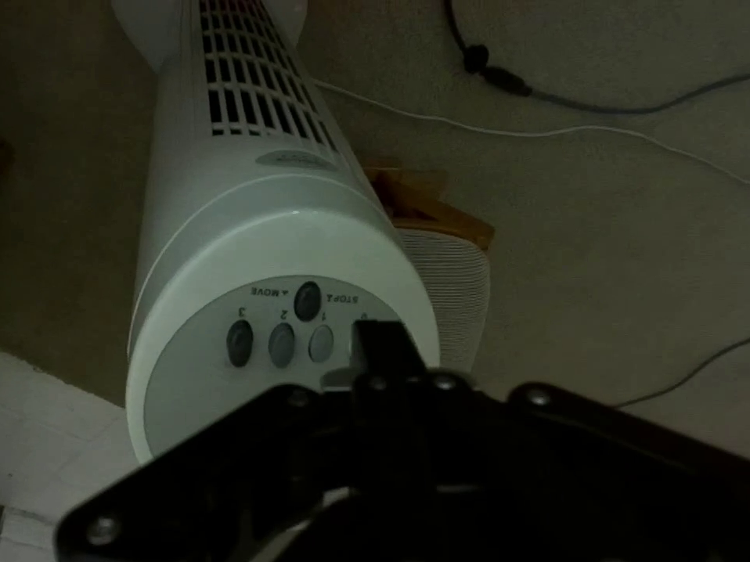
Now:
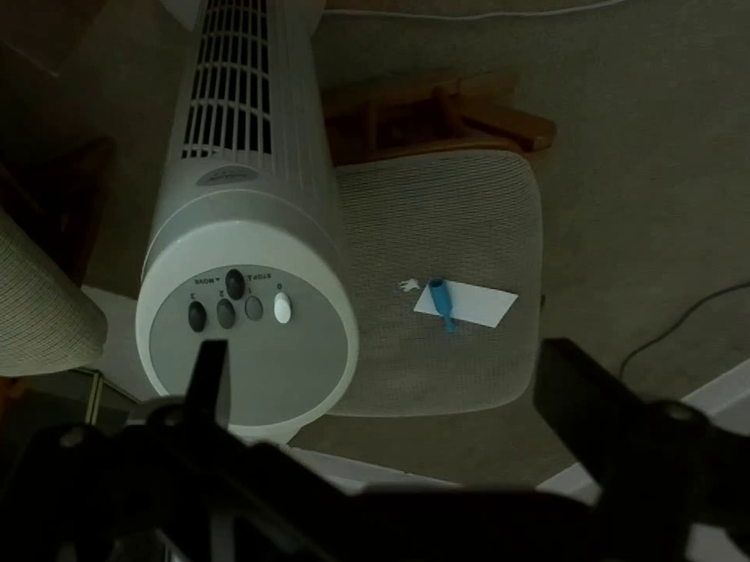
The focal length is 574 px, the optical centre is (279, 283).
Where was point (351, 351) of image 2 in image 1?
hidden
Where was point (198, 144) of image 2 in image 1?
[240, 123]
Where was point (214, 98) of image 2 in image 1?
[248, 84]
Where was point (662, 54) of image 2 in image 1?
[564, 191]
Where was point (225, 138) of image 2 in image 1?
[279, 123]
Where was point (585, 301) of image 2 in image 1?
hidden
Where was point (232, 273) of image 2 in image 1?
[307, 286]
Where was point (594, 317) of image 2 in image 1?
hidden
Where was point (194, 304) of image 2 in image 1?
[240, 325]
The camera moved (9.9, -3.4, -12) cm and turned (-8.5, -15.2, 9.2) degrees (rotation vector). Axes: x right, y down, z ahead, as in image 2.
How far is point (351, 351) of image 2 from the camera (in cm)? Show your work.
In image 1: hidden, so can't triangulate
Depth ≈ 37.7 cm
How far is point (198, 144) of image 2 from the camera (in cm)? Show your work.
In image 1: (240, 123)
Lens distortion: small
Corrected for the turn = (240, 123) rotated by (8.5, 15.2, -9.2) degrees = (361, 20)
Parallax in x = 361 - 198 = 163 px
Pixels from centre = 361 - 279 = 82 px
Depth = (focal length * move right - pixels from centre * move ahead) / parallax = (574 * 9.9 - 82 * (-12)) / 163 = (5682.6 - (-984)) / 163 = 6666.6 / 163 = 40.9 cm
